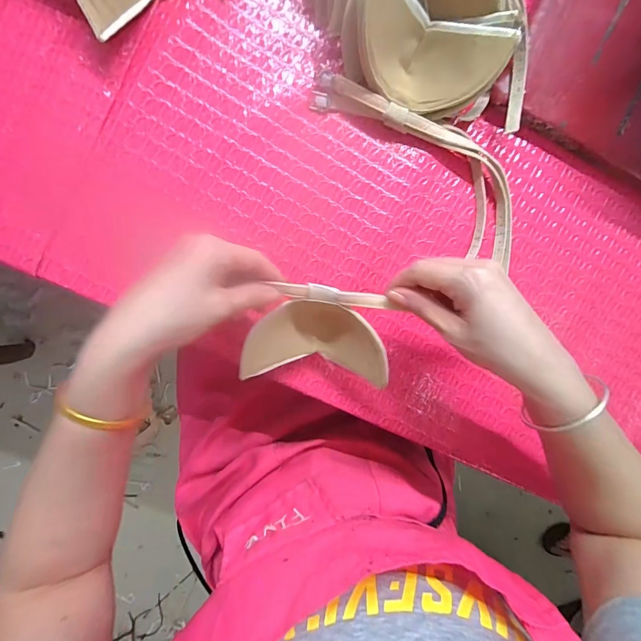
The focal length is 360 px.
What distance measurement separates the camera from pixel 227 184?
12.69 inches

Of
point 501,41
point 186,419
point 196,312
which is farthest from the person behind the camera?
point 186,419

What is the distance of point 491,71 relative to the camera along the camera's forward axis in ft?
0.954

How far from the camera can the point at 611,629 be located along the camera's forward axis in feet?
0.730

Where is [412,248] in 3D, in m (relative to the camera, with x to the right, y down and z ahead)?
(0.087, -0.068, 0.342)

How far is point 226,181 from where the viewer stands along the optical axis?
32.2 centimetres

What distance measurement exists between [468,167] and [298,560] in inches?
14.03

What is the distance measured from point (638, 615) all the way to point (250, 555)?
0.259m

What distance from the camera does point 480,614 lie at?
0.741 feet

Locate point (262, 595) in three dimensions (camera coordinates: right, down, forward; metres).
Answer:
(-0.037, 0.175, 0.230)

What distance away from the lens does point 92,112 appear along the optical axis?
1.000 feet

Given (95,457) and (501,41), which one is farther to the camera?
(501,41)

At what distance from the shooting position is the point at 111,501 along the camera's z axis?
26.3 cm

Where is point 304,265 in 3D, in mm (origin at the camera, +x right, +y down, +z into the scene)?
(-15, -50, 334)

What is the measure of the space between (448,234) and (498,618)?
11.60 inches

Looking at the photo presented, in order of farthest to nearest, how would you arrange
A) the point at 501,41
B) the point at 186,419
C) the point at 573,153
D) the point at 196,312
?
the point at 186,419
the point at 573,153
the point at 501,41
the point at 196,312

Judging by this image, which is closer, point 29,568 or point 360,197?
point 29,568

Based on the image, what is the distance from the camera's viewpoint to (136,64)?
304 millimetres

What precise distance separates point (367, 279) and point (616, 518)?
0.848 feet

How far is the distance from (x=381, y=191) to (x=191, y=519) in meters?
0.446

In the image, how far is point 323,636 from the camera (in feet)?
0.719

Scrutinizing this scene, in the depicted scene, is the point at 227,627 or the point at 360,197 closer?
the point at 227,627

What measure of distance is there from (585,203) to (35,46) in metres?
0.512
